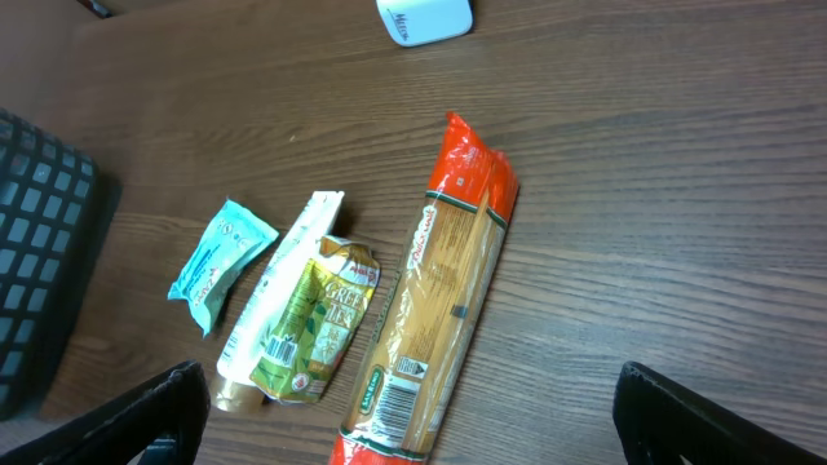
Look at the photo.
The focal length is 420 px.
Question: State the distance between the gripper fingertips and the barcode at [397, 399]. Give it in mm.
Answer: 205 mm

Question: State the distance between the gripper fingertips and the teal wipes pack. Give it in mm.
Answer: 376 mm

